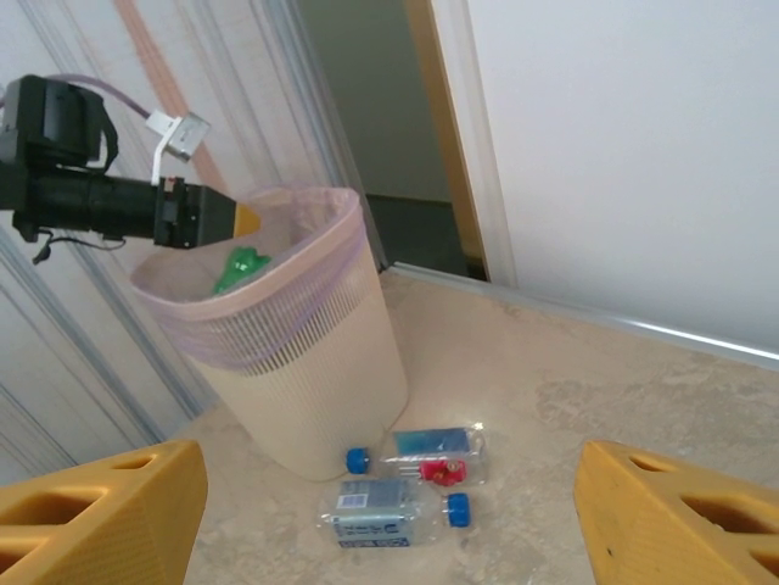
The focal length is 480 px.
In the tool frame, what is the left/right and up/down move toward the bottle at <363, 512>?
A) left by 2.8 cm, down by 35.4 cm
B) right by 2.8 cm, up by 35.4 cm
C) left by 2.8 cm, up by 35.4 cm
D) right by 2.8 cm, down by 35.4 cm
A)
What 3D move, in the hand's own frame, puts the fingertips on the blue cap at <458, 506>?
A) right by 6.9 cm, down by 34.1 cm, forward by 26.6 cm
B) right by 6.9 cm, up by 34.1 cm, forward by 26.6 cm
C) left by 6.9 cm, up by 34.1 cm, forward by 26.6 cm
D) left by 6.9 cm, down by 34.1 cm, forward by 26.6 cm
A)
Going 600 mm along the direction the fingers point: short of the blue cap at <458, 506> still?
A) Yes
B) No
B)
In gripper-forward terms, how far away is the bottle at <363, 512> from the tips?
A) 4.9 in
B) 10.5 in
B)
